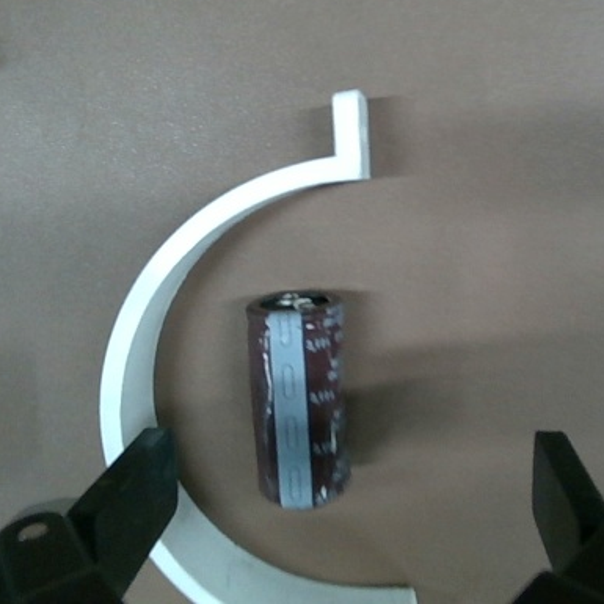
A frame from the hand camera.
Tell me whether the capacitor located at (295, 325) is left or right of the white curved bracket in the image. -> Right
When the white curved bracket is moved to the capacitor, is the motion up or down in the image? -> Up
